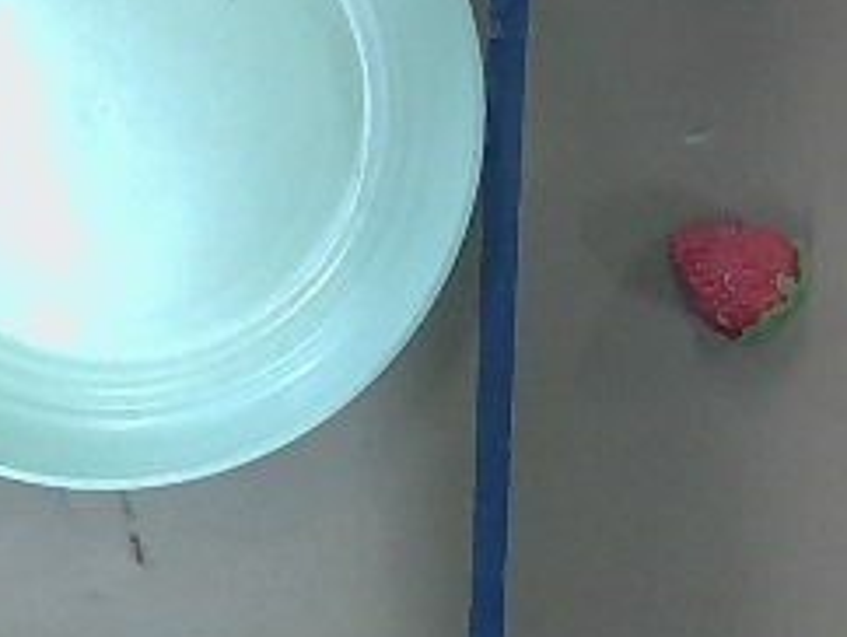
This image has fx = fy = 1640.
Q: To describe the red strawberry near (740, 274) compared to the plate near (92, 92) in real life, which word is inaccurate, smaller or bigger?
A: bigger
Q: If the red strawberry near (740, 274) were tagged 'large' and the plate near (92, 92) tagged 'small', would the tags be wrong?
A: yes
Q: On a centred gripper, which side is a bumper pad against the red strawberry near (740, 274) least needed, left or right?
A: left
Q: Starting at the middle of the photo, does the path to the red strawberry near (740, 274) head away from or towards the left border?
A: away from
